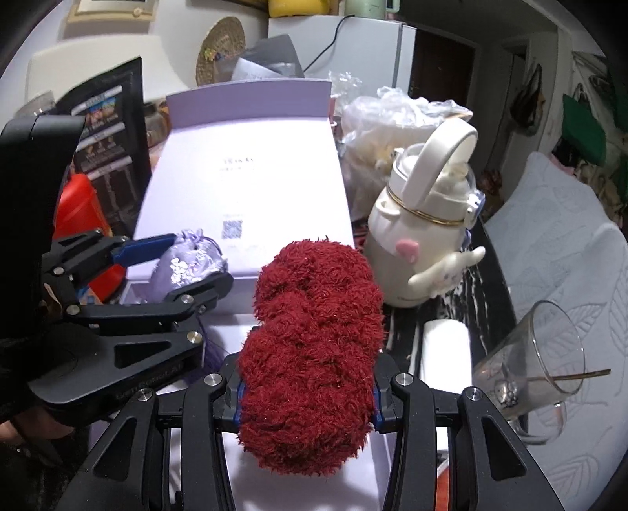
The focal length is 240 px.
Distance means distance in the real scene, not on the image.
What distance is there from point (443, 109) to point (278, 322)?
32.8 cm

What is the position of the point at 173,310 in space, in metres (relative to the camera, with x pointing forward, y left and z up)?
(0.102, 0.065, -0.020)

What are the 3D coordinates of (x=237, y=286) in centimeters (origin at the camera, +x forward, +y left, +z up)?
(20.6, 6.3, -1.6)

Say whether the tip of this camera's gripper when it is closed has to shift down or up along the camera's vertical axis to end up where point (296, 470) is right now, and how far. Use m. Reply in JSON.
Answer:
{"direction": "down", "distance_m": 0.033}

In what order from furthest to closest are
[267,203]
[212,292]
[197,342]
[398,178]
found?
[267,203]
[398,178]
[212,292]
[197,342]

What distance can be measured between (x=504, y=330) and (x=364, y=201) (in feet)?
0.88

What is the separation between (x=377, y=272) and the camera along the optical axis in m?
0.23

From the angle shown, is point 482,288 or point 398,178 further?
point 482,288

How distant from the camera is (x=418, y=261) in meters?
0.19

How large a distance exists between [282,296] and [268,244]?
0.12 m

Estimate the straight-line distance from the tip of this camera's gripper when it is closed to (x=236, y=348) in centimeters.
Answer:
11.2

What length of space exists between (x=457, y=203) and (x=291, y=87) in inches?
9.49

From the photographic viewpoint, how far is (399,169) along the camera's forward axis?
18.0 cm

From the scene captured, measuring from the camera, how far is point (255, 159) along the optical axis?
9.62 inches

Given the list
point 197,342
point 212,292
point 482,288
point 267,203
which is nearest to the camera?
point 197,342

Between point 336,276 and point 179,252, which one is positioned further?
point 179,252

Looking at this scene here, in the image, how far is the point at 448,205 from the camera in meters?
0.16

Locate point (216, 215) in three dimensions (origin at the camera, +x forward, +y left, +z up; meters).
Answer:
(0.217, 0.089, 0.051)

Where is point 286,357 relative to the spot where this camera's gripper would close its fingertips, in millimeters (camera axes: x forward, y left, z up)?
(-53, 9, 7)

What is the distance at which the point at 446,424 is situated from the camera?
0.06 metres

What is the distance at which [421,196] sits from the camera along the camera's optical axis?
6.21 inches

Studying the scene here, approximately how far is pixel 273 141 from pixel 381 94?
182mm

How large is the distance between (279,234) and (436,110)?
0.26m

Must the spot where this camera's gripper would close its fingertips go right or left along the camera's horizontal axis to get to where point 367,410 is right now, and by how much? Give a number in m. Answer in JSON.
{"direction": "right", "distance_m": 0.018}

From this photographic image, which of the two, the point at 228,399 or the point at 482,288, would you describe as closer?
the point at 228,399

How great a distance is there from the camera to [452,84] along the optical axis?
6.979ft

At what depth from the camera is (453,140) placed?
125 mm
